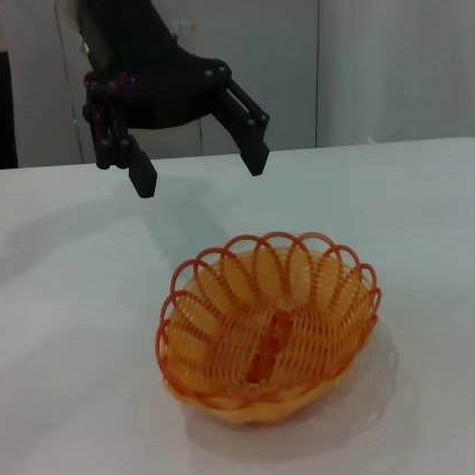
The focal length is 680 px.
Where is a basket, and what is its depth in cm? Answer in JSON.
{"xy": [268, 322], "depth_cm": 49.8}
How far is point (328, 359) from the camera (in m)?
0.460
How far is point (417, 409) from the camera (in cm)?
44.1
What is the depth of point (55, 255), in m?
0.607
